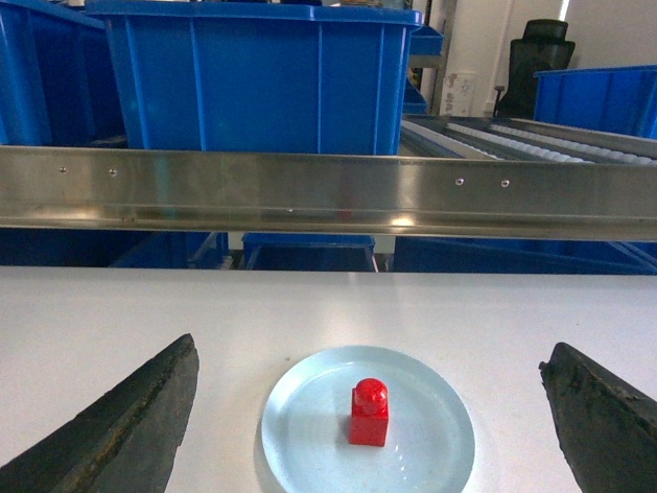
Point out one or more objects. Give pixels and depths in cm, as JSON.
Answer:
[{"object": "pale blue plate", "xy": [431, 416], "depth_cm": 38.0}, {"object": "red block", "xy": [369, 412], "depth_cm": 34.1}]

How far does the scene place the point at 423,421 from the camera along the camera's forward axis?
0.374 m

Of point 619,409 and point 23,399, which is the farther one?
point 23,399

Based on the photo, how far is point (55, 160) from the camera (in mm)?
481

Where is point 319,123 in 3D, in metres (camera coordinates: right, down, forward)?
(-0.011, -0.140, 0.478)

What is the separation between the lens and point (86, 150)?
0.478 m

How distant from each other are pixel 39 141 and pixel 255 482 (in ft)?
1.513

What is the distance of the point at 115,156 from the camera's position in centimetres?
48.2

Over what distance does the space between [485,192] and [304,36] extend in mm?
278

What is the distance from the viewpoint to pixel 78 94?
56.9 cm

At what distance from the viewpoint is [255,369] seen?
17.05 inches

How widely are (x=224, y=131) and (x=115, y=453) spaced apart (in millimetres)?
458

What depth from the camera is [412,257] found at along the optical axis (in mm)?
842

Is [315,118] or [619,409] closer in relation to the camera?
[619,409]

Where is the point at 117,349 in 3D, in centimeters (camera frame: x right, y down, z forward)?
(-23.2, 11.4, 45.6)

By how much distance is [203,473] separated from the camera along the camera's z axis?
1.087 ft

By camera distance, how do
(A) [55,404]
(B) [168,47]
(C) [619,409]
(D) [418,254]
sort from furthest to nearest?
(D) [418,254] → (B) [168,47] → (A) [55,404] → (C) [619,409]

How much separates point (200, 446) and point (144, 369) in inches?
12.49
